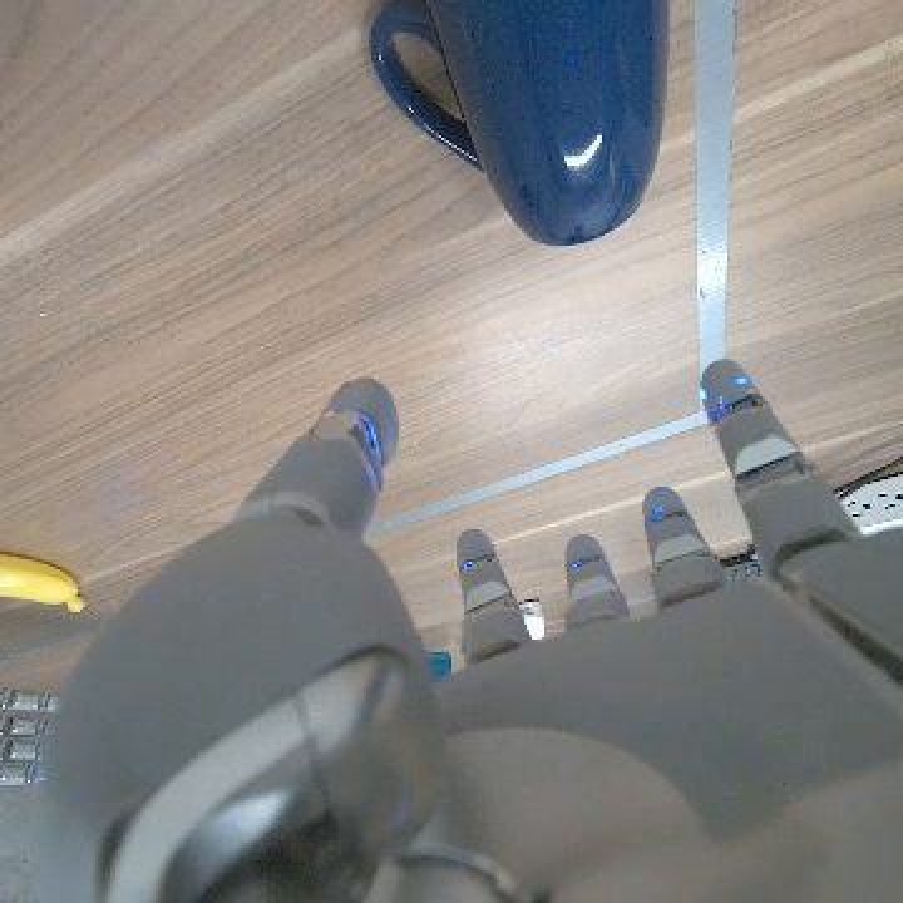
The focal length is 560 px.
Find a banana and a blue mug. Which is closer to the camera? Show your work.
Banana: pixel (3, 575), depth ≈ 52.3 cm
Blue mug: pixel (555, 61), depth ≈ 19.2 cm
Depths: 19.2 < 52.3
Closer: blue mug
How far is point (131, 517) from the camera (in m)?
0.512
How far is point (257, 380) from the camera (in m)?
0.398
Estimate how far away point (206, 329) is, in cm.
35.9
